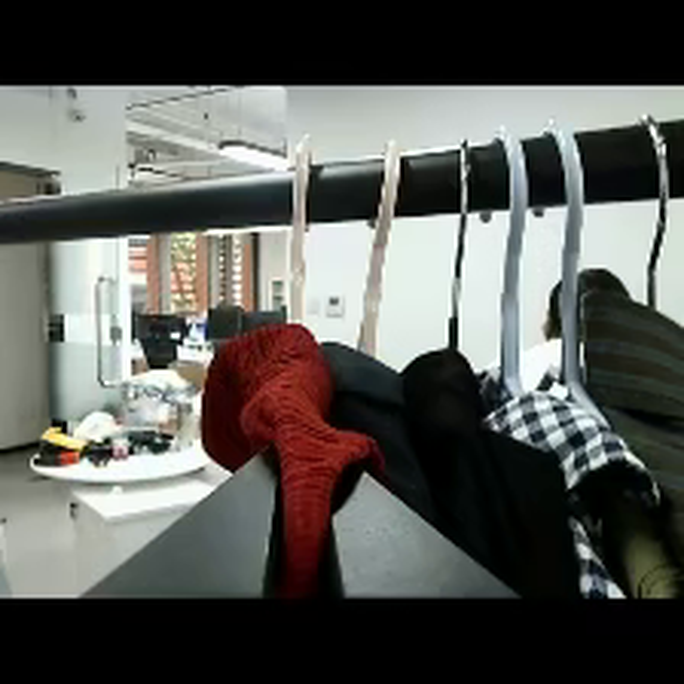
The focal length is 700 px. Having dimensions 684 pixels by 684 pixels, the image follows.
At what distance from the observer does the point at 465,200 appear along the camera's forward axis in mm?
326

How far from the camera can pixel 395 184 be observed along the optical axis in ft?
1.078

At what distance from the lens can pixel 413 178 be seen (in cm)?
33.7

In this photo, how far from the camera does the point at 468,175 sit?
326 millimetres
